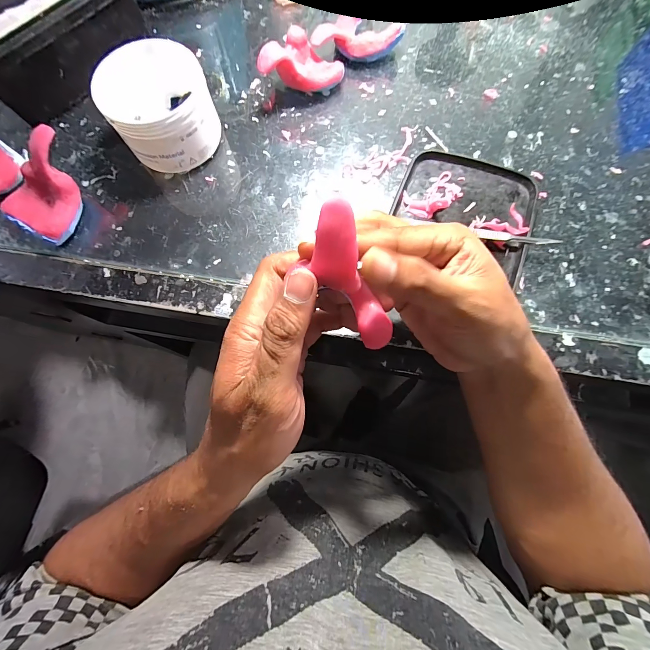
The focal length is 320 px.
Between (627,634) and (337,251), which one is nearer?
(337,251)

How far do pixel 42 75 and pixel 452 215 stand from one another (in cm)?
40.7

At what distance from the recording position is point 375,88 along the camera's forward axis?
342 mm

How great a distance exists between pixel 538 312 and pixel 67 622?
41.2cm

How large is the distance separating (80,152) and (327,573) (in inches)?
16.95

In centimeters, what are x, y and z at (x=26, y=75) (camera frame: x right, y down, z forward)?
(-27.3, -22.8, 29.6)

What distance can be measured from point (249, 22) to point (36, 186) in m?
0.294

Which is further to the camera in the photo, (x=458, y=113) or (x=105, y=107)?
(x=458, y=113)

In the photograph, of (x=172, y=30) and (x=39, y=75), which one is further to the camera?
(x=172, y=30)

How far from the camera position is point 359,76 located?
34.7cm

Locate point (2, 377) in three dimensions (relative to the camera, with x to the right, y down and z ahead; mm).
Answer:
(-1101, 180, 1107)

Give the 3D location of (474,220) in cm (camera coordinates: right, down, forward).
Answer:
(13.6, -9.5, 29.4)

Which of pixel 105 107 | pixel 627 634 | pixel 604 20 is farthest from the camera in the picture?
pixel 604 20

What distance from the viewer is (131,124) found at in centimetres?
26.3

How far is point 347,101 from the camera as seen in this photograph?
33.9 centimetres

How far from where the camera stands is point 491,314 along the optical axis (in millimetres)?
166

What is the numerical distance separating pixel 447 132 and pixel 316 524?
376mm

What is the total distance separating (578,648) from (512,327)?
0.734 feet

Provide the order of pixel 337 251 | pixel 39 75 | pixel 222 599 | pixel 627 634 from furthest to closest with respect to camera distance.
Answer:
pixel 39 75
pixel 627 634
pixel 222 599
pixel 337 251

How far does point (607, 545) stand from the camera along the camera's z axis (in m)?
0.226

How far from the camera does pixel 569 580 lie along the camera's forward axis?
0.243 metres

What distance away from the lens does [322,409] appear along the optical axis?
3.251 feet

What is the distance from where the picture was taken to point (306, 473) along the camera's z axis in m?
0.326
